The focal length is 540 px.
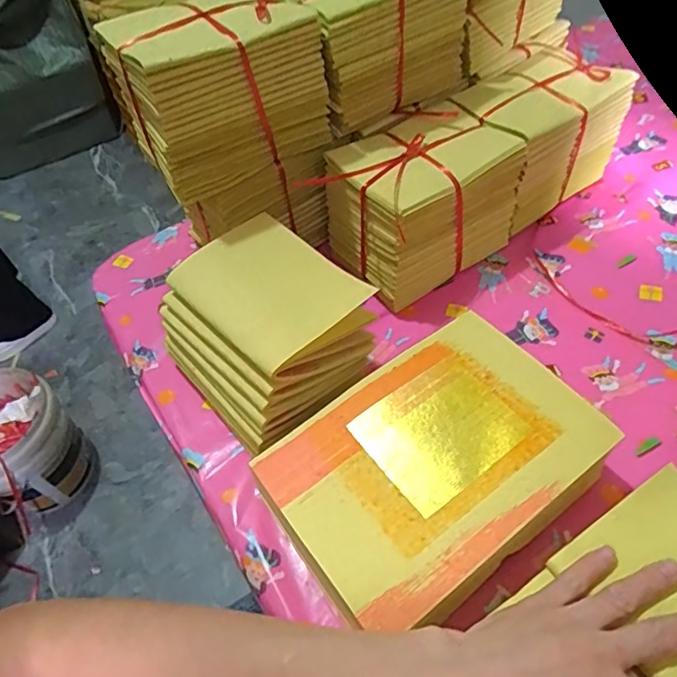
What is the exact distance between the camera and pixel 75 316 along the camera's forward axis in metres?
1.62

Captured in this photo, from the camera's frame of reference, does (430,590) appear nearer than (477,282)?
Yes

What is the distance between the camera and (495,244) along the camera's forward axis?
1.907ft

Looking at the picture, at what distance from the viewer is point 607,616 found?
30.7 cm

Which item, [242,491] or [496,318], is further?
[496,318]

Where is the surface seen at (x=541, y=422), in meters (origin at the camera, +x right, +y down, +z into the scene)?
(0.152, 0.063, 0.401)

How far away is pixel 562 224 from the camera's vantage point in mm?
612

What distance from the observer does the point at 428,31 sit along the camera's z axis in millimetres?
509

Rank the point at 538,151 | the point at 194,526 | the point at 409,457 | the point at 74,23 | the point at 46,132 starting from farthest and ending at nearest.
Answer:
the point at 46,132 > the point at 74,23 > the point at 194,526 > the point at 538,151 > the point at 409,457

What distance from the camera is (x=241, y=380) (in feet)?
1.39

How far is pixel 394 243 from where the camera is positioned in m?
0.49

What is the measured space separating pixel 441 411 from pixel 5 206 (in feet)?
7.20

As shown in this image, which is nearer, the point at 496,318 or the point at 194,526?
the point at 496,318

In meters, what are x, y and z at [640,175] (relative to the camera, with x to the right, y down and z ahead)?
(0.371, -0.200, 0.653)

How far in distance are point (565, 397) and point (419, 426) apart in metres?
0.12

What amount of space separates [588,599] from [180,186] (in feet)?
1.44

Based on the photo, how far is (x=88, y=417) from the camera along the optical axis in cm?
141.9

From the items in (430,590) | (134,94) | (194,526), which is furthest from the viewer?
(194,526)

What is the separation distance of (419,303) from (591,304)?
0.570 ft

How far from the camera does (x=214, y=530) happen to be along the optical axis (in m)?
1.21

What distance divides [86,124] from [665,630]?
2.33 m

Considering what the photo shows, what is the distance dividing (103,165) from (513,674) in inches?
90.28

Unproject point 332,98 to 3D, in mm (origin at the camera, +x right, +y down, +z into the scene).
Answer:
(-5, -225, 499)
